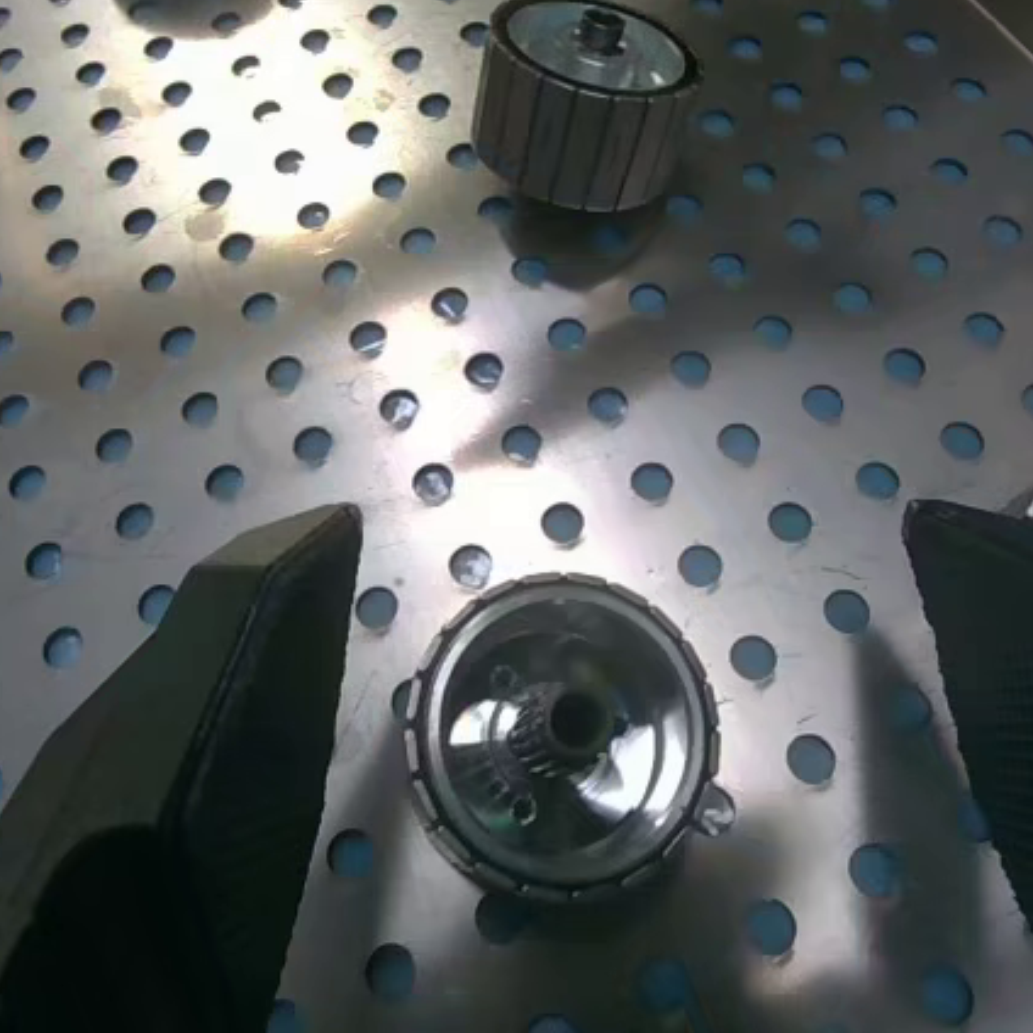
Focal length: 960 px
1. width of the metal roller at pixel x=585, y=96 in inches? Reply in plain English.
To grasp the metal roller at pixel x=585, y=96, the gripper must open about 1.3 inches.
2. Please report the distance between the lens and the metal roller at pixel x=585, y=96. In inches, please. Reply in plain English.
The range from the camera to the metal roller at pixel x=585, y=96 is 5.7 inches.
